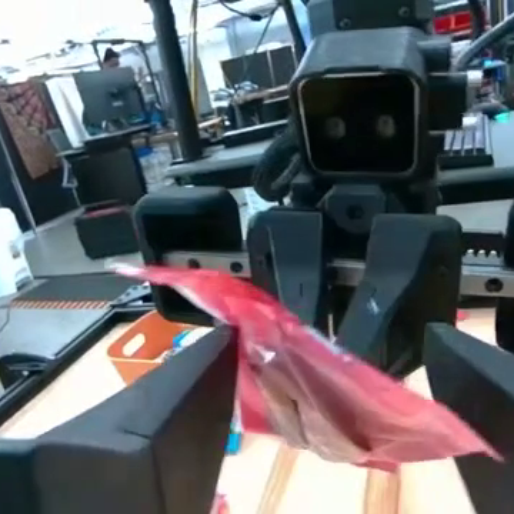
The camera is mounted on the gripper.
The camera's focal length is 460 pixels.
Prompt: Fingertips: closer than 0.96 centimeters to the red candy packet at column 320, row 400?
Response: No

